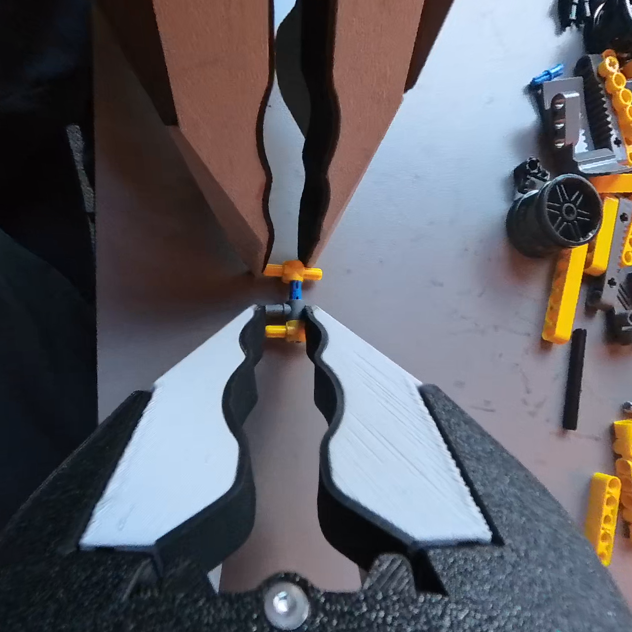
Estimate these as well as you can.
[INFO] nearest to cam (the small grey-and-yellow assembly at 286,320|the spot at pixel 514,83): the small grey-and-yellow assembly at 286,320
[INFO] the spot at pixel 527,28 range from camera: 211 millimeters
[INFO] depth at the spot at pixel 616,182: 199 millimeters
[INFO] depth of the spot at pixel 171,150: 155 millimeters
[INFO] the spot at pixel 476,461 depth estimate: 78 millimeters
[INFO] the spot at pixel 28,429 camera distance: 210 millimeters
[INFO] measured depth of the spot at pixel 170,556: 58 millimeters
